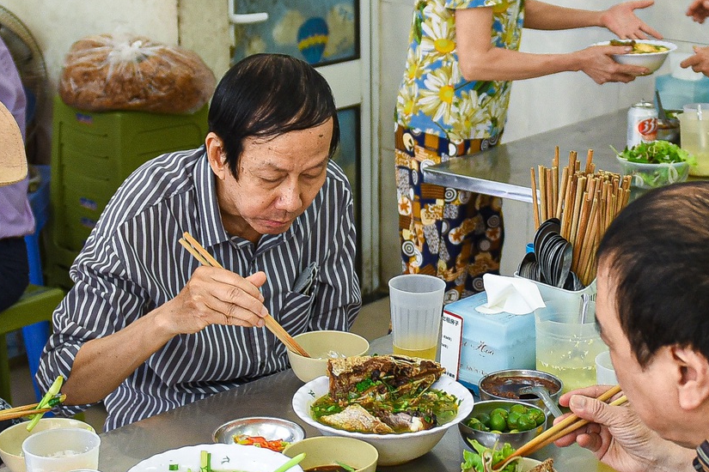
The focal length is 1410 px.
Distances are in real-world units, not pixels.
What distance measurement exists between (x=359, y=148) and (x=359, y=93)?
0.72 ft

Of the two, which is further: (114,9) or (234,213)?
(114,9)

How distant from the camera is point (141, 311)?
2.48 m

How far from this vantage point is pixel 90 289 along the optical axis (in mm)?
2441

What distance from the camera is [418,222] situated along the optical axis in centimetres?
424

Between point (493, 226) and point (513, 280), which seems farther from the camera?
point (493, 226)

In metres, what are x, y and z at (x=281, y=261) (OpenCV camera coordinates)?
(-0.14, 0.05, 2.60)

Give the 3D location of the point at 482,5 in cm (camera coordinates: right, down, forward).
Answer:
(36, -65, 401)

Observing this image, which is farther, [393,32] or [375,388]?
[393,32]

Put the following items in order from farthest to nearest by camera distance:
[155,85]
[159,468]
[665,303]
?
[155,85] → [159,468] → [665,303]

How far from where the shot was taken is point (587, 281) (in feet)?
7.92

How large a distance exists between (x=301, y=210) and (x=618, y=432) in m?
0.78

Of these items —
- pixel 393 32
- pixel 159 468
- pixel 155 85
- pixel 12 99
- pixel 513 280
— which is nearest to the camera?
pixel 159 468

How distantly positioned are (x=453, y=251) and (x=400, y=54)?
1.29 metres

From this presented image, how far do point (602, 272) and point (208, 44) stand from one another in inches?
131

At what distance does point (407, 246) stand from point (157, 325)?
2.07 meters

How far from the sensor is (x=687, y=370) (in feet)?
5.11

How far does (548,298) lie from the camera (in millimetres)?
2329

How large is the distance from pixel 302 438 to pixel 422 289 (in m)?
0.42

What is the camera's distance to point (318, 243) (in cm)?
268

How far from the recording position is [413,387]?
2169 mm

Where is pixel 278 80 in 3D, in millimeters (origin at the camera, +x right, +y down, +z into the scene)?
(-130, -263, 2394)

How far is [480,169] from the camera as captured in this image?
12.4 ft
